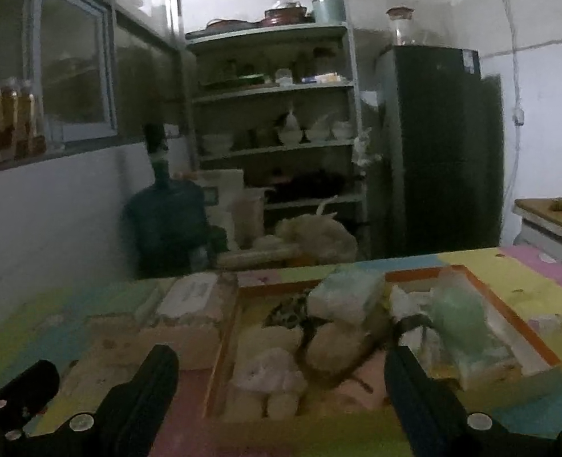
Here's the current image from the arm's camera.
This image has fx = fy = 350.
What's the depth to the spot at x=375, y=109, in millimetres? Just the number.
2241
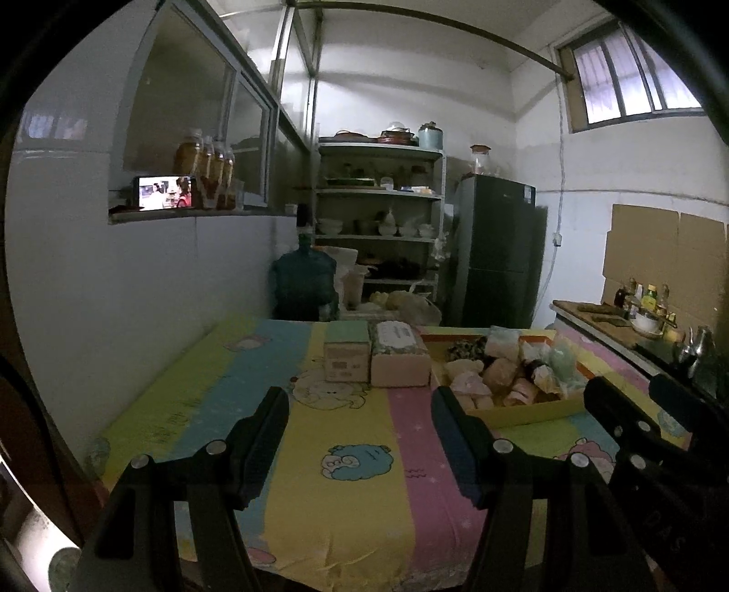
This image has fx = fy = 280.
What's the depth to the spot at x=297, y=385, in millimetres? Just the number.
392
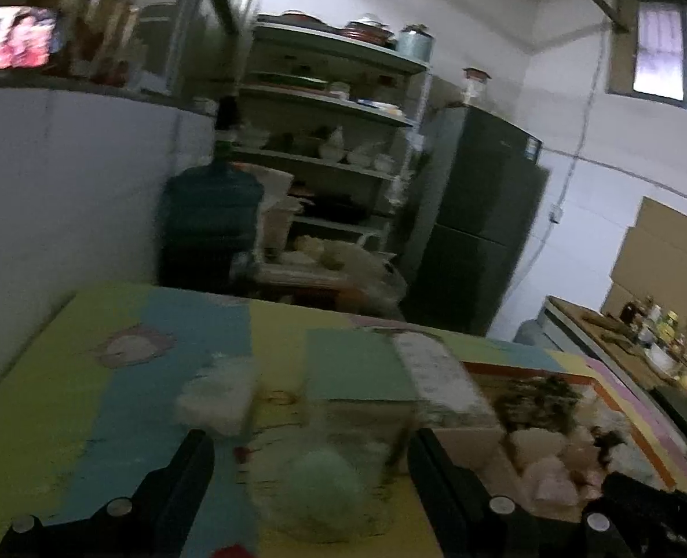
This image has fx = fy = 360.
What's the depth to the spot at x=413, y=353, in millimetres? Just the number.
307
